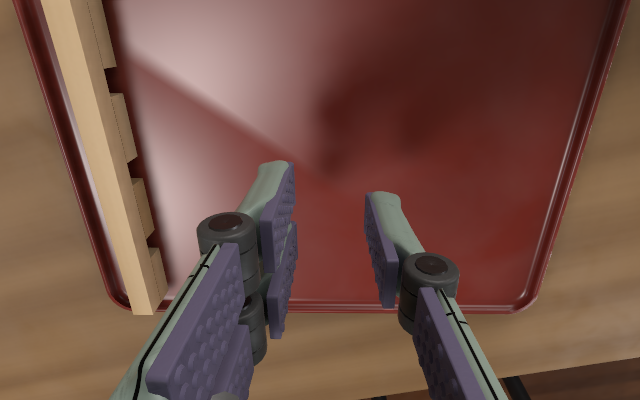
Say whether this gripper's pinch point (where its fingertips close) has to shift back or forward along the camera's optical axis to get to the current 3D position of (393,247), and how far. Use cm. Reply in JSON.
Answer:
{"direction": "back", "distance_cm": 2.5}

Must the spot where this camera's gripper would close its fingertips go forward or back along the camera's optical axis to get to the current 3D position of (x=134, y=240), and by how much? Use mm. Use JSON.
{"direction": "forward", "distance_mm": 60}

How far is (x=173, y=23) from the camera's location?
16.8cm

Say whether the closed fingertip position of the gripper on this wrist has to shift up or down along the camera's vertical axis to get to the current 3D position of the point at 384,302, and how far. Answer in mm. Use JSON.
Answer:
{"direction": "down", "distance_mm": 18}

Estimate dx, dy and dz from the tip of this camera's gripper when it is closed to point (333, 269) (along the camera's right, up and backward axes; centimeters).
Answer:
(0.5, -3.1, -9.4)

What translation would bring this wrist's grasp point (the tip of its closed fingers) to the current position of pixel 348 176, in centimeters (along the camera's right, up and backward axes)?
(1.2, 2.6, -6.7)

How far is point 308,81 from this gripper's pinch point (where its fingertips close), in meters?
0.086

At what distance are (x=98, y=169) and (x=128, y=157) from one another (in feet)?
0.053

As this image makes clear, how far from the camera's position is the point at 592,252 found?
0.222 metres

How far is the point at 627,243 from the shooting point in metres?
0.219

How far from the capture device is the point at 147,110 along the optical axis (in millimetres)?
186

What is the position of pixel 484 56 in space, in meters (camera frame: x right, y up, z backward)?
(0.079, 0.069, -0.172)

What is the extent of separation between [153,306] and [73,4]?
158 millimetres

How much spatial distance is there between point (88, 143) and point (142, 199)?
0.139 ft

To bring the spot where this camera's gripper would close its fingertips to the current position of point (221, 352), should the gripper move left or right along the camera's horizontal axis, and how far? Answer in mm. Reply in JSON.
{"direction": "left", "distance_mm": 24}

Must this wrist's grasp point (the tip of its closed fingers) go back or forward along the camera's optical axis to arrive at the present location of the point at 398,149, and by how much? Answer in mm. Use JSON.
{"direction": "forward", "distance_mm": 60}

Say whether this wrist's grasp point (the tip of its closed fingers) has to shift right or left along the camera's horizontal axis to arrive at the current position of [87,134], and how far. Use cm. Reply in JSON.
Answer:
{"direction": "left", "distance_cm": 11.2}

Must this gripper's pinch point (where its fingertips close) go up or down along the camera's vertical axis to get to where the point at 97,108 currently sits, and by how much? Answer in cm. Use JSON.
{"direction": "up", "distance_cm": 5.4}

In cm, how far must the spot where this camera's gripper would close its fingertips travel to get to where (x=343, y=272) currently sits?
10.1

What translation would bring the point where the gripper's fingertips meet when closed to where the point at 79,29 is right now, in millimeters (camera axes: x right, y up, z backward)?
(-104, 84, -17)
